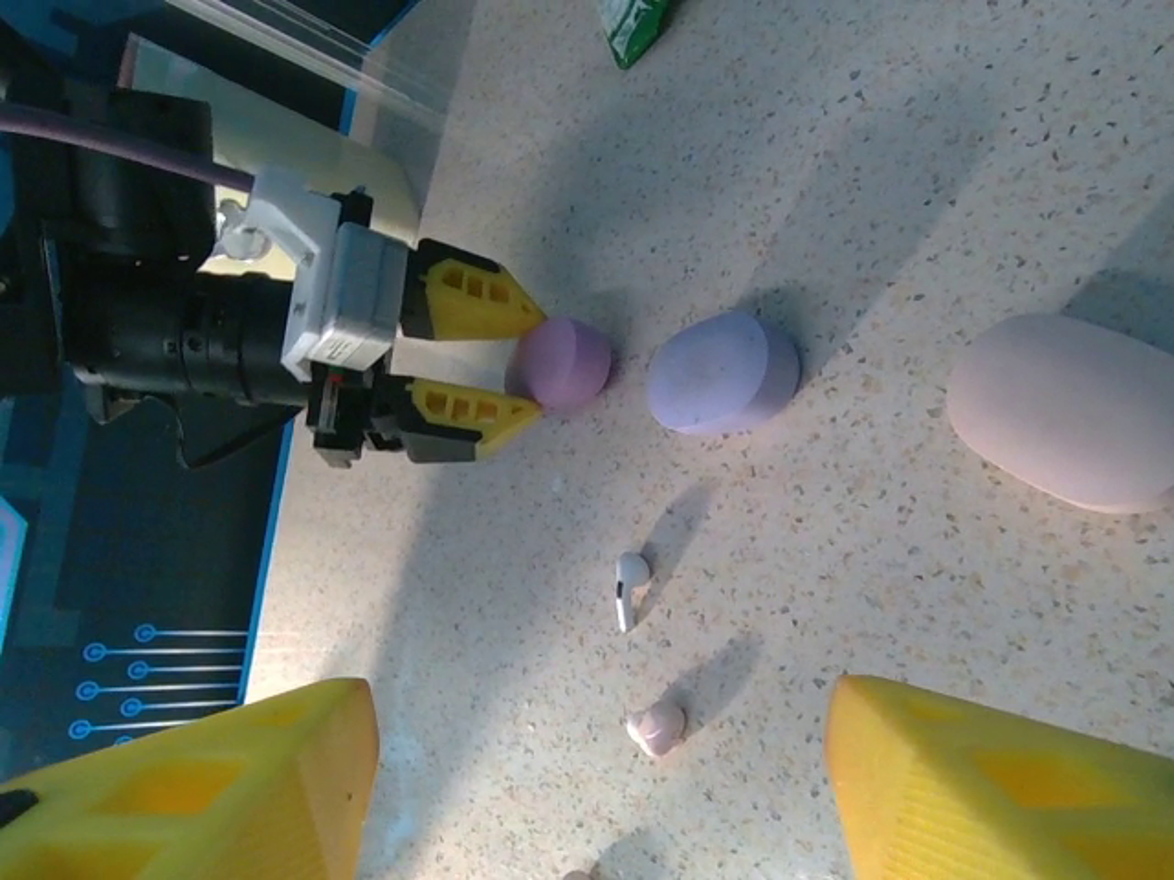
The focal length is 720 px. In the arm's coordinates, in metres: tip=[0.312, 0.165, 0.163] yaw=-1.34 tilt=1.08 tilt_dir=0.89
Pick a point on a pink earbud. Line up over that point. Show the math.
Pink earbud: at (655, 728)
Going straight down, the gripper lands at: (1040, 693)
Error right in the picture ≈ -0.132 m
Error up in the picture ≈ -0.013 m
Picture right, in the arm's axes = (cos(yaw), sin(yaw)) = (cos(-1.34), sin(-1.34)) = (0.229, -0.973)
Picture up, in the arm's axes = (-sin(yaw), cos(yaw)) = (0.973, 0.229)
Move = error right × picture right + error up × picture up = -0.132 × (0.229, -0.973) + (-0.013) × (0.973, 0.229) = (-0.043, 0.125) m
Target = tip + move = (0.312, 0.165) + (-0.043, 0.125) = (0.269, 0.290) m
Distance to move = √((-0.043)² + 0.125²) = 0.132 m
Lined up already (within 0.02 m)? 0.132 ≥ 0.02, so no
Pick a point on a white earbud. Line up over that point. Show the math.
White earbud: at (631, 569)
Going straight down, the gripper lands at: (1040, 693)
Error right in the picture ≈ -0.144 m
Error up in the picture ≈ 0.048 m
Picture right, in the arm's axes = (cos(yaw), sin(yaw)) = (cos(-1.34), sin(-1.34)) = (0.229, -0.973)
Picture up, in the arm's axes = (-sin(yaw), cos(yaw)) = (0.973, 0.229)
Move = error right × picture right + error up × picture up = -0.144 × (0.229, -0.973) + 0.048 × (0.973, 0.229) = (0.014, 0.151) m
Target = tip + move = (0.312, 0.165) + (0.014, 0.151) = (0.326, 0.316) m
Distance to move = √(0.014² + 0.151²) = 0.152 m
Lined up already (within 0.02 m)? 0.152 ≥ 0.02, so no
